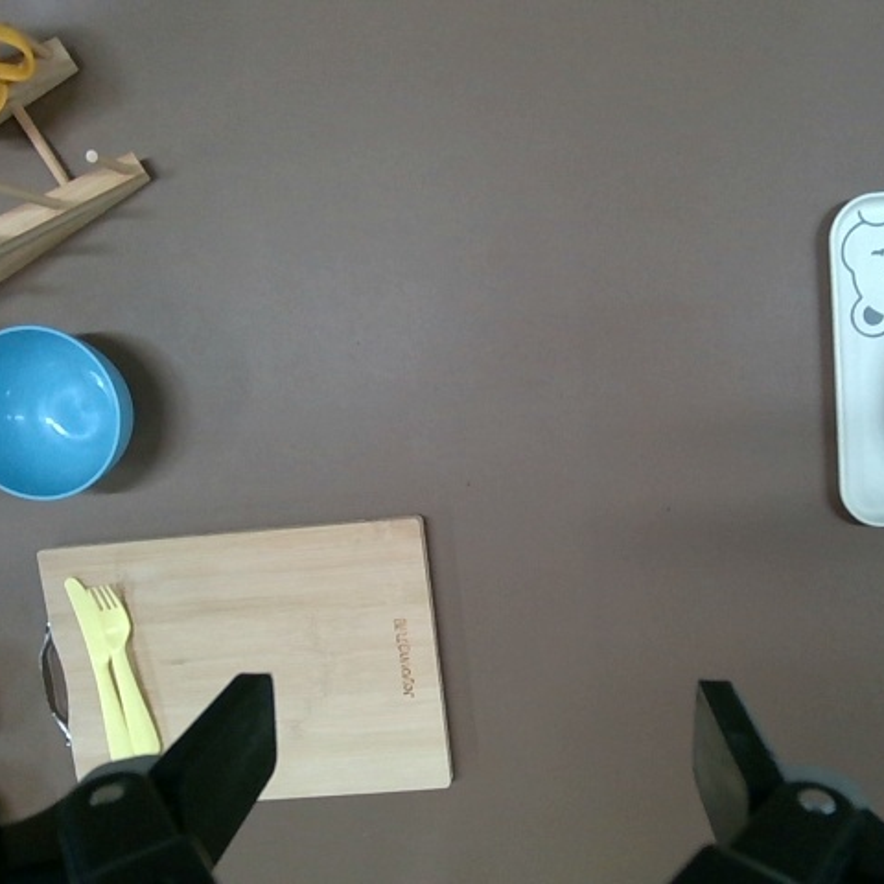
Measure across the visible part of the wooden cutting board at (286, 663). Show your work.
True size ≈ 32.3 cm
Opposite edges: (67, 683), (436, 651)
Apparent size = √((436 - 67)² + (683 - 651)²) = 370 px
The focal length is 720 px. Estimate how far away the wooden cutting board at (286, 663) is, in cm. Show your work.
Depth = focal length · true size / apparent size = 720 · 32.3 / 370 = 62.9 cm
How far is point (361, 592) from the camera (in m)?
0.596
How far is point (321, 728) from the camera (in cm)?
61.1
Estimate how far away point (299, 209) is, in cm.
57.6
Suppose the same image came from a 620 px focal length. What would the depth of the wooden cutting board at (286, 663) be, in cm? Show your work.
Depth = focal length · true size / apparent size = 620 · 32.3 / 370 = 54.1 cm
